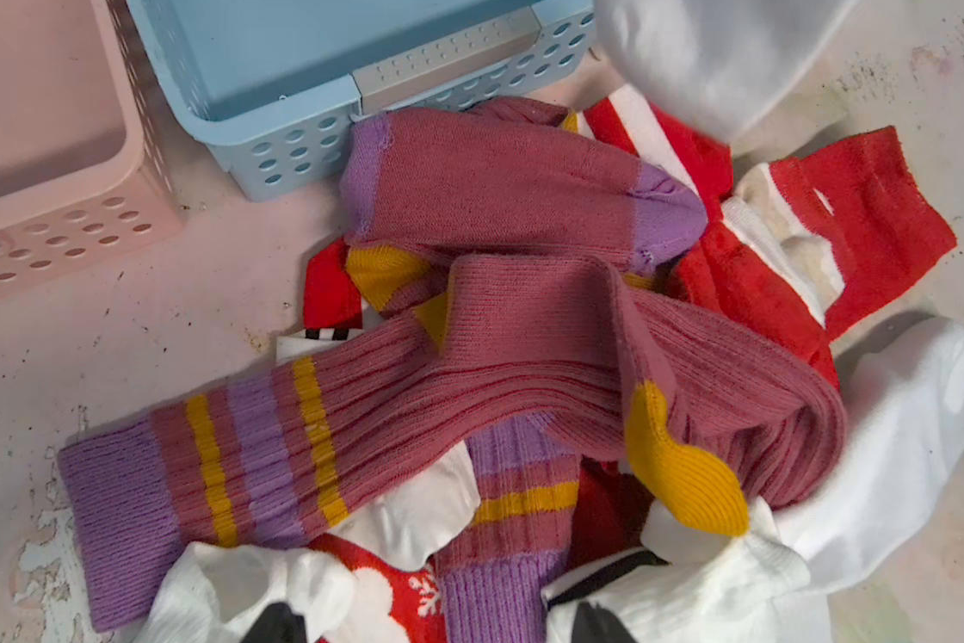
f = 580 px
Operator: would sliding the white sock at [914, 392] to the right take it further from the gripper? (Y/N)
Robot: Y.
Operator: Picture the gripper moving 10 cm forward the way it points: would its fingertips end up past the white sock? (Y/N)
Robot: N.
